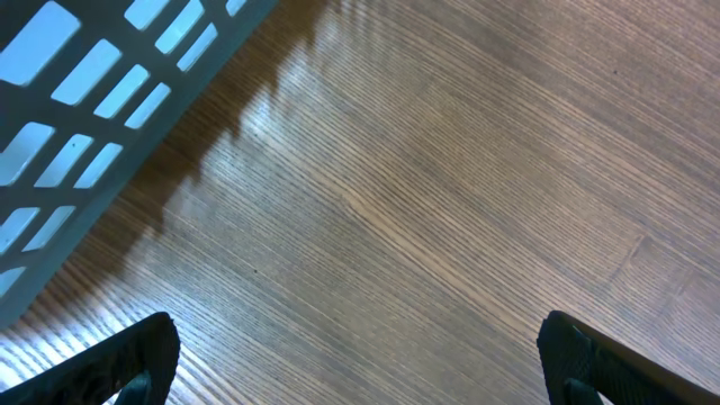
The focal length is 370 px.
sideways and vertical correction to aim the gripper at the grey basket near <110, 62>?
left: 9.4 centimeters, up: 6.0 centimeters

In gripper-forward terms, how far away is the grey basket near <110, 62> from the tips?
roughly 7.5 centimeters

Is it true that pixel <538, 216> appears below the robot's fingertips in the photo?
no

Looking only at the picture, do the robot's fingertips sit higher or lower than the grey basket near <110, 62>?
lower

